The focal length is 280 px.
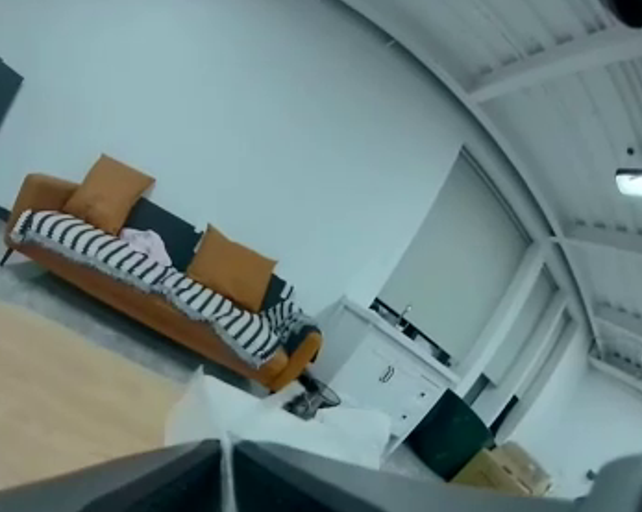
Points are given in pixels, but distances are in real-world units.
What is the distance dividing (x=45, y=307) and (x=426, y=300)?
9.478 feet

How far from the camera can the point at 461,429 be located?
2.18 meters

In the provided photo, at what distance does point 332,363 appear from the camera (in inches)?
69.87

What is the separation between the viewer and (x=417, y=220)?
7.693ft

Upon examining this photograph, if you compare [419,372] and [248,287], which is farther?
[419,372]

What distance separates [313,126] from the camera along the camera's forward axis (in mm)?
1954

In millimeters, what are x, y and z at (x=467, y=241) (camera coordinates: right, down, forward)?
(1416, -168, 2777)

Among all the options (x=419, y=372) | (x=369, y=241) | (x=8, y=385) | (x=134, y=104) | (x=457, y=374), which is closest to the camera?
(x=8, y=385)

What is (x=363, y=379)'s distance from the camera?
1755 mm

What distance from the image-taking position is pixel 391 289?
2.51 meters

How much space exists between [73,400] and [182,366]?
3.789 feet

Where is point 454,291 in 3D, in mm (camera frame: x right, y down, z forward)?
(1318, 310, 2799)

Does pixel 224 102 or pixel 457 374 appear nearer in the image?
pixel 224 102

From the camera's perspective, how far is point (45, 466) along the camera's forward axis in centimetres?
12.7

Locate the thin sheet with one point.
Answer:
(234,427)

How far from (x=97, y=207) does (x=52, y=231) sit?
35.7 centimetres

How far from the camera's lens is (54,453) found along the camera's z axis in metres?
0.15

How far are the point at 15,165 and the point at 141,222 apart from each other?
3.608ft
